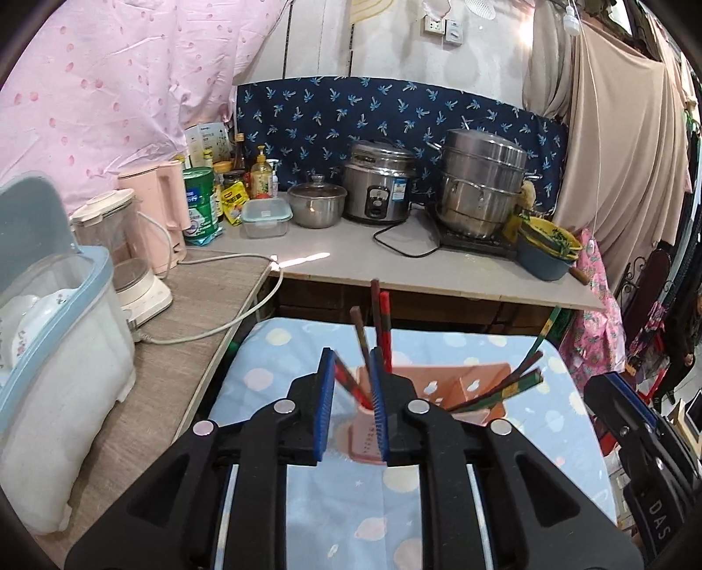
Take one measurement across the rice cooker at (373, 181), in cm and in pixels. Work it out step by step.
Real size: about 22.9 cm
Endpoints: (343, 178), (413, 186)
Size in pixels = sqrt((413 - 343)^2 + (186 - 178)^2) = 70 px
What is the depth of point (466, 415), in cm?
23.1
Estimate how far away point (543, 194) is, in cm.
88.3
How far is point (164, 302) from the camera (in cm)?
40.8
